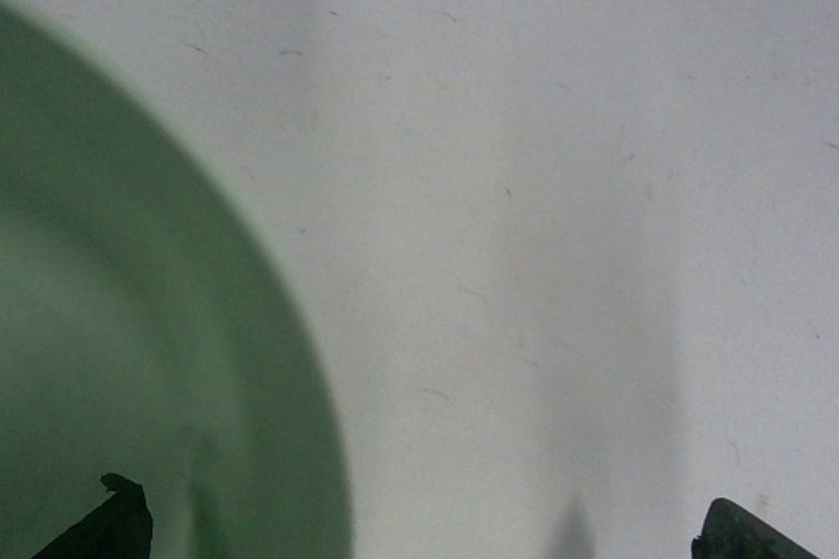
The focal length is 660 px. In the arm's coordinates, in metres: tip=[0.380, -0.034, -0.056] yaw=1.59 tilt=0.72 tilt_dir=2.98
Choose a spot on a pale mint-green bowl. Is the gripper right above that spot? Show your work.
Pale mint-green bowl: at (55, 312)
Going straight down, the gripper lands at: (409, 508)
Gap right in the picture ≈ -0.054 m
Gap up in the picture ≈ 0.027 m
Picture right, in the arm's axes = (cos(yaw), sin(yaw)) = (cos(1.59), sin(1.59)) = (-0.019, 1.000)
Picture up, in the arm's axes = (-sin(yaw), cos(yaw)) = (-1.000, -0.019)
Move = gap right * picture right + gap up * picture up = -0.054 * (-0.019, 1.000) + 0.027 * (-1.000, -0.019) = (-0.026, -0.055) m
Target = tip + move = (0.380, -0.034) + (-0.026, -0.055) = (0.354, -0.089) m
Distance to move = sqrt((-0.026)^2 + (-0.055)^2) = 0.061 m
Lined up (within 0.02 m)? 0.061 >= 0.02, so no
